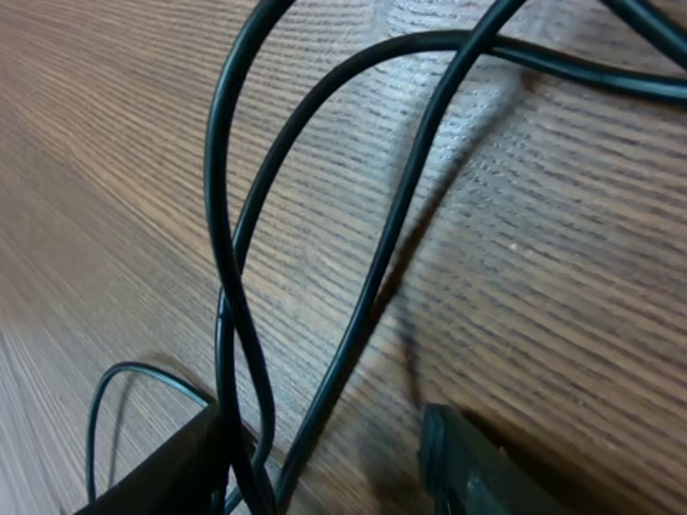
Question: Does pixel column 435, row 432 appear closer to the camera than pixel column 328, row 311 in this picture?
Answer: Yes

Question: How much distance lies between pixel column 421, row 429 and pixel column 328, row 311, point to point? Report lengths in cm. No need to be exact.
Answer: 4

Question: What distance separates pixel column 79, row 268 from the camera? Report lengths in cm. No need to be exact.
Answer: 21

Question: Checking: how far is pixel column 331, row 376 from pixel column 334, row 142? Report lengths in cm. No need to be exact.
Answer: 6

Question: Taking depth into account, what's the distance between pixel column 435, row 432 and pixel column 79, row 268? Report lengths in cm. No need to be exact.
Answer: 19

